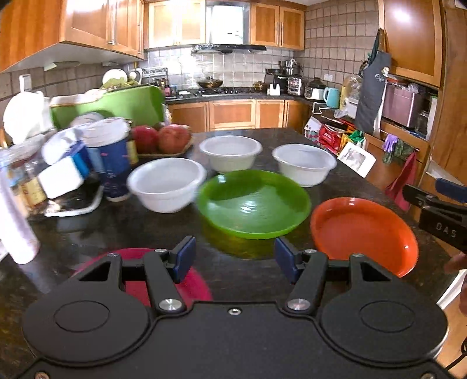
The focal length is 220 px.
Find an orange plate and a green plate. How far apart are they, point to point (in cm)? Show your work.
Orange plate: pixel (346, 225), depth ≈ 33.5 cm
Green plate: pixel (252, 204), depth ≈ 38.9 cm
Difference in the image plane ≈ 16.4 cm
Depth difference = 38.9 - 33.5 = 5.4 cm
Total distance = √(difference in the image plane² + depth difference²) = √(16.4² + 5.4²) = 17.3 cm
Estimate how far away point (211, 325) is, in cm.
5.1
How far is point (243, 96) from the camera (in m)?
2.634
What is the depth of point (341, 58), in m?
2.050
